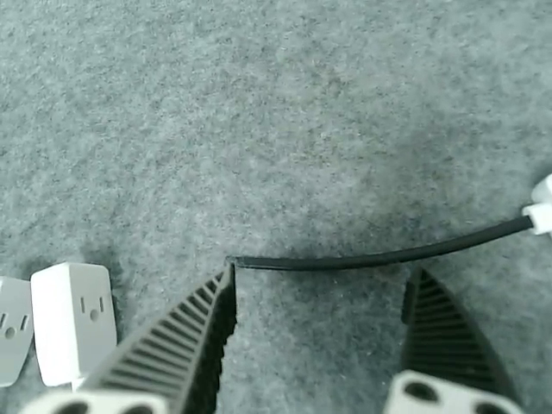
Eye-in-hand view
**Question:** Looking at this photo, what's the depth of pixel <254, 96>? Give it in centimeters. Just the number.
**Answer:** 18.9

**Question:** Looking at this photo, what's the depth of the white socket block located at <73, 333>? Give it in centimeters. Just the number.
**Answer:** 14.8

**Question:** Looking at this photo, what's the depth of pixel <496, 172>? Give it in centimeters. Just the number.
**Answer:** 15.6

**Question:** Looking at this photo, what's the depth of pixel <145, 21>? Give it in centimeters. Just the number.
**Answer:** 21.8

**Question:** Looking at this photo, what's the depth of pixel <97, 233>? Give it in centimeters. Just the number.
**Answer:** 18.4

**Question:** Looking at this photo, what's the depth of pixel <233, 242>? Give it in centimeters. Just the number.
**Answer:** 17.0

